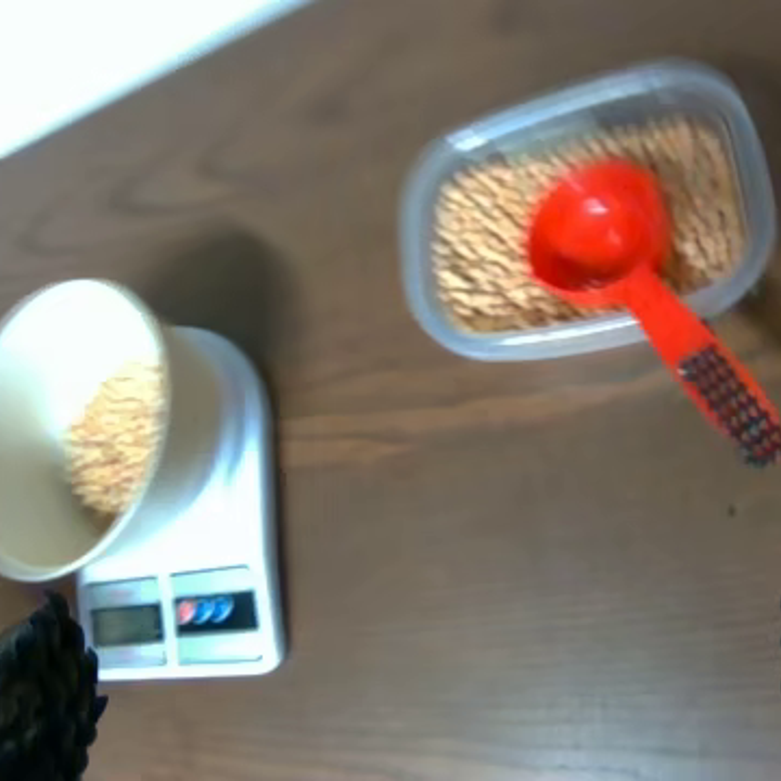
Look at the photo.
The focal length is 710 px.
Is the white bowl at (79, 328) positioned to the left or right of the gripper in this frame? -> left
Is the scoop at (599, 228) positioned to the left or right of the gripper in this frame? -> right
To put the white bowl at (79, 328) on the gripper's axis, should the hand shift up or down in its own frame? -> down
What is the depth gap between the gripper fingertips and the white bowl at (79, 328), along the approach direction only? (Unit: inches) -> 13.4
